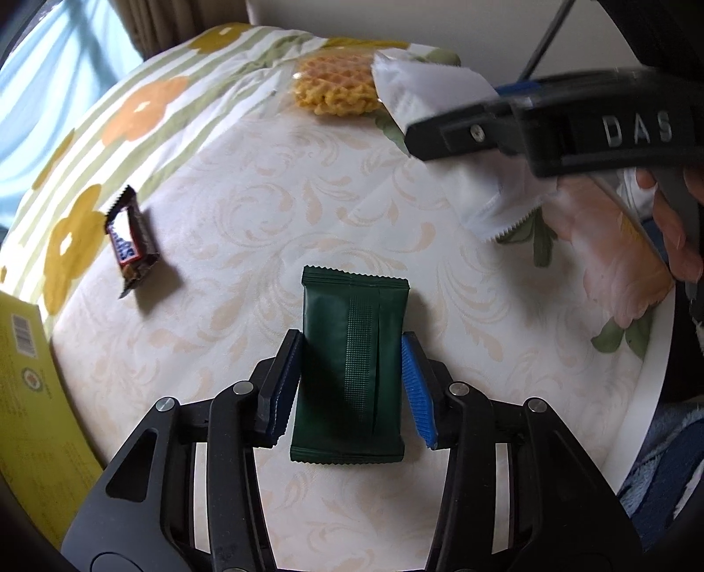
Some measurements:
The distance from the camera to the point at <380, 184> is seven inches.
Comparing how far the point at <551, 235> and the point at <333, 47> are from the camera, the nearer is the point at <551, 235>.
The point at <380, 184> lies at a distance from the point at <210, 373> of about six inches.
